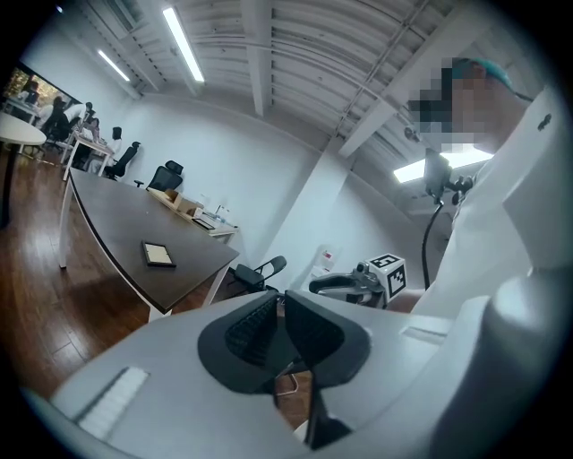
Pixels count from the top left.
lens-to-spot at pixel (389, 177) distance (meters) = 1.98
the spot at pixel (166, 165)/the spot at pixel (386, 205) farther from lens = spot at pixel (386, 205)
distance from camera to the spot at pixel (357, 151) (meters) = 1.89
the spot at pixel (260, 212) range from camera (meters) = 1.95
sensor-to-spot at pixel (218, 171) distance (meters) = 1.87
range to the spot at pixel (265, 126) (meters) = 1.83
